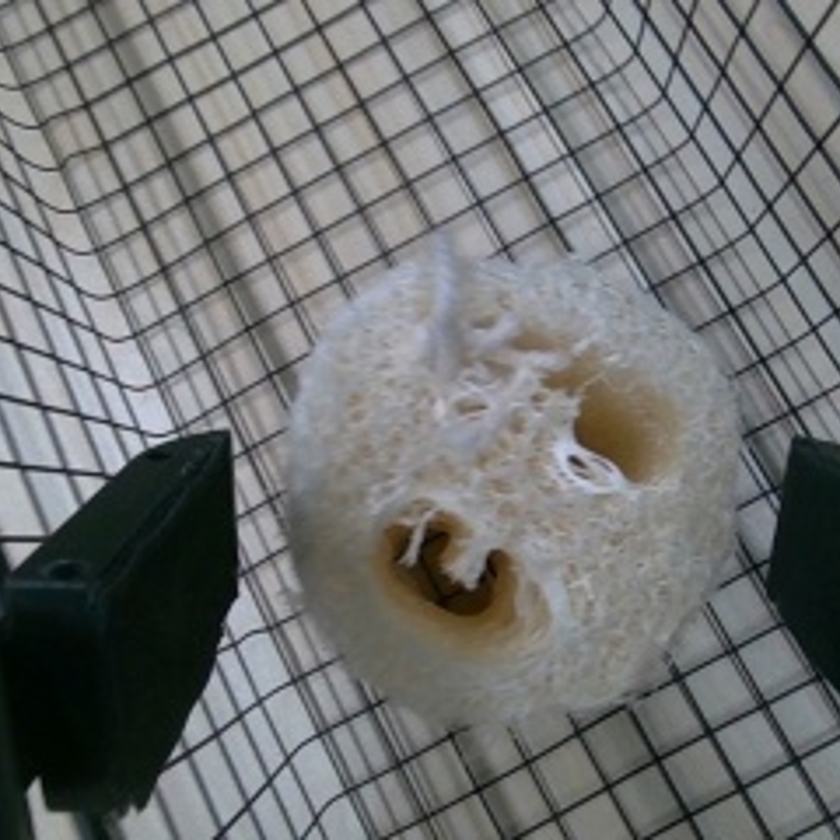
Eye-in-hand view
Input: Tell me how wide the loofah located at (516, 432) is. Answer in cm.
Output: Around 6 centimeters, I'd say.
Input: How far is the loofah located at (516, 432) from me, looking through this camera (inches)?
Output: Estimated at 4 inches.
